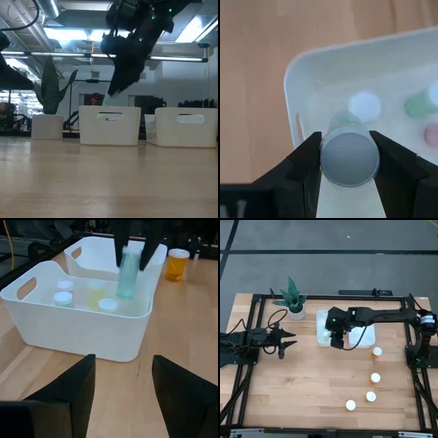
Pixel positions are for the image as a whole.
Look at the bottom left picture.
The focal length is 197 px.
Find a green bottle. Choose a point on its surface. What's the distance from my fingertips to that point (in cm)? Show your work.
Where the fingertips would meet: at (125, 365), depth ≈ 11.0 cm
Green bottle: at (127, 273), depth ≈ 25.0 cm
Ahead = object depth − fingertip depth = 25.0 − 11.0 = 14.0 cm
Right of the fingertips ≈ 1.7 cm
Down from the fingertips ≈ -9.2 cm
Total distance = √(ahead² + right² + down²) = √(14.0² + 1.7² + (-9.2)²) = 16.8 cm
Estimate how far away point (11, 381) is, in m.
0.240
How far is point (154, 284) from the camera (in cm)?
28.4
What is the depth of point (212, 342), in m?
0.306
